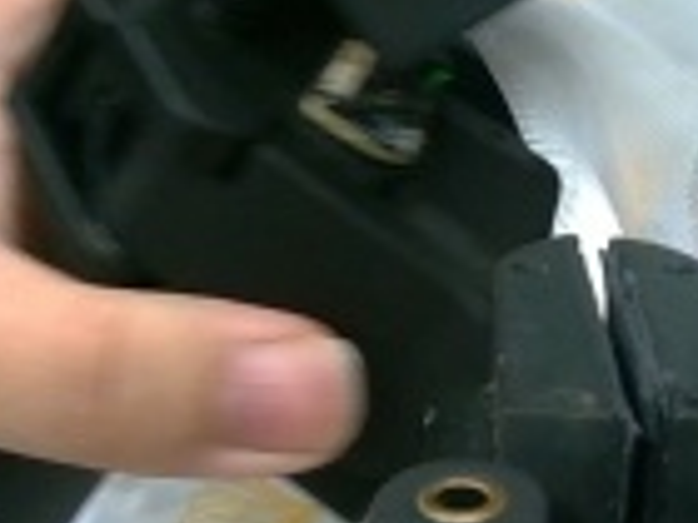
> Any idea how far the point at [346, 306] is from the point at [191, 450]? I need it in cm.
roughly 2.5 centimetres
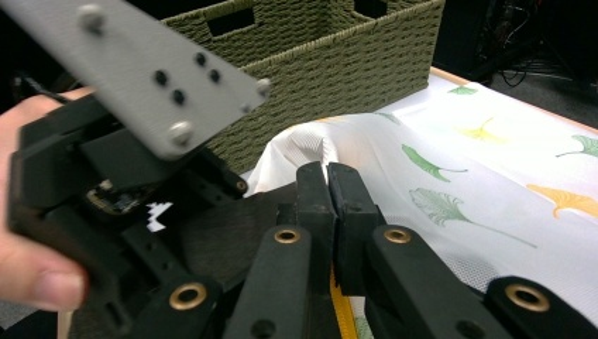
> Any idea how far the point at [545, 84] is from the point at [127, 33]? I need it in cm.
roughly 177.4 centimetres
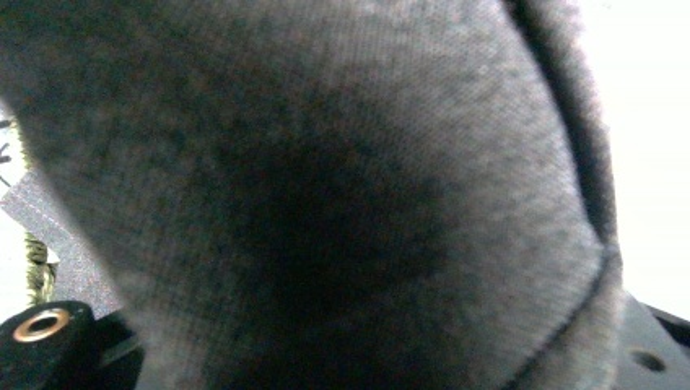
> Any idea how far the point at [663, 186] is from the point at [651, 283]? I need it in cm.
roughly 9.9 centimetres
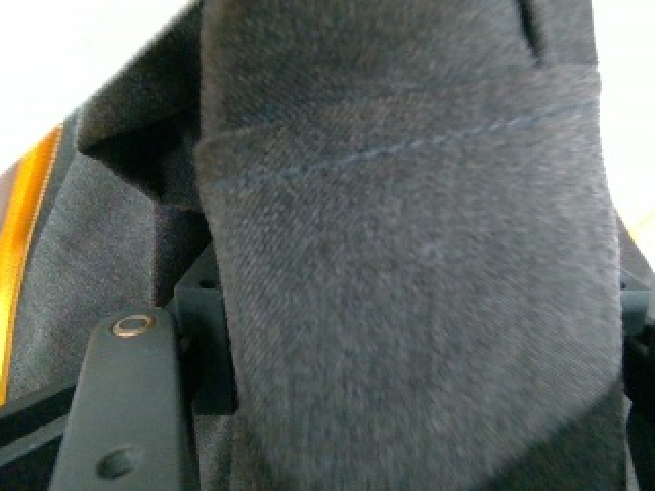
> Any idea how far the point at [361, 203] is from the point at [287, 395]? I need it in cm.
roughly 2.9 centimetres
